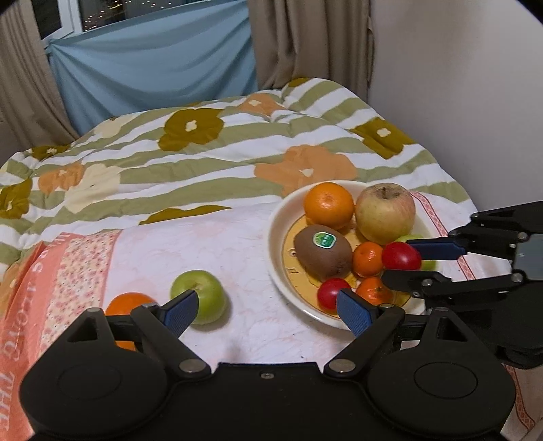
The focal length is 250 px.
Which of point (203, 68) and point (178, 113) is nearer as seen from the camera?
point (178, 113)

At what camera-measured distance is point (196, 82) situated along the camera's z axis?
1.183 metres

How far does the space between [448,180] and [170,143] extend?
2.984 ft

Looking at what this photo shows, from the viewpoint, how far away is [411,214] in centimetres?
24.1

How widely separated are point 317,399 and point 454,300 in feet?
0.379

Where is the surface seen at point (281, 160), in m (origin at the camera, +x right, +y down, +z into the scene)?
(0.040, -0.222, 0.721)

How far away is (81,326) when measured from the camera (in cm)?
7.5

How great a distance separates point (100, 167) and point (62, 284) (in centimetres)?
66.8

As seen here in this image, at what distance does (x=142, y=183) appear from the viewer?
0.690 m

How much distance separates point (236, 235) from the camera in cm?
30.9

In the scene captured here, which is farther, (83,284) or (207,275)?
(83,284)

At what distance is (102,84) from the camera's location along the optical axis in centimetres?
100.9

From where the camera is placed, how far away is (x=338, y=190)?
0.280m

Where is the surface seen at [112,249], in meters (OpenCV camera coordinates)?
(-0.216, 0.018, 0.306)

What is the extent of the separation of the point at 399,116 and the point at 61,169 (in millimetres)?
1564

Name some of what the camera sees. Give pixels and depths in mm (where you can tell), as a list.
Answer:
- green apple [204, 295]
- flowered quilt [210, 153]: 752 mm

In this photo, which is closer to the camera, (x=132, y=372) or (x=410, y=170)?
(x=132, y=372)

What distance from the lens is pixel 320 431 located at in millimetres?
40
